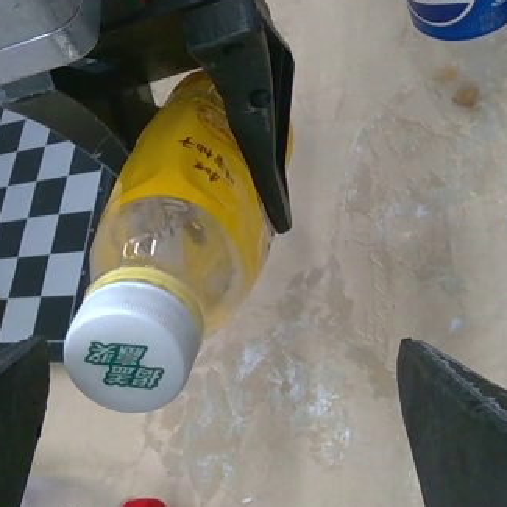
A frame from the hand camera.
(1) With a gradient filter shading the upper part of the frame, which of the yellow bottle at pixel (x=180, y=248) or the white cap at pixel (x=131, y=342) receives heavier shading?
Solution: the yellow bottle
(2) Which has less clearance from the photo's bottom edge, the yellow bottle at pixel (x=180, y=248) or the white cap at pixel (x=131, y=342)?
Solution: the white cap
